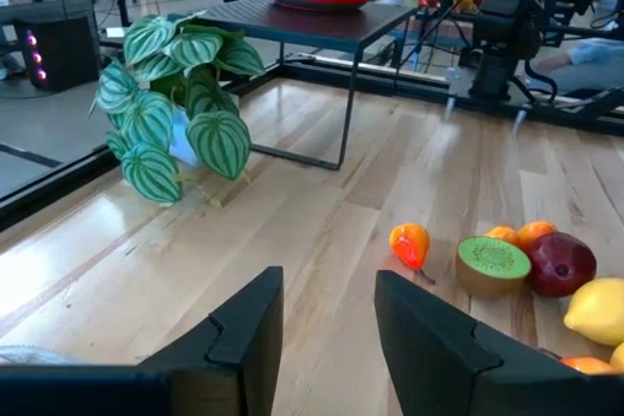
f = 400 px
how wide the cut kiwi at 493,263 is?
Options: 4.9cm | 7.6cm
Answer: 4.9cm
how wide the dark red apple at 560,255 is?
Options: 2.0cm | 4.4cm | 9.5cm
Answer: 4.4cm
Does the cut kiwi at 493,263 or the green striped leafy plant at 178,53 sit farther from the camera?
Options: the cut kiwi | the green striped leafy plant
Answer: the green striped leafy plant
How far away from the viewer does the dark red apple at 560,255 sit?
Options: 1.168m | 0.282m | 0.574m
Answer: 0.282m
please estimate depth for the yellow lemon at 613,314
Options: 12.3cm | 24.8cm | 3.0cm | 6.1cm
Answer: 24.8cm
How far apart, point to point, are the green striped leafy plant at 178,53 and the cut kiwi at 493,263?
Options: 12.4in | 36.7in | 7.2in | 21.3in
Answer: 12.4in
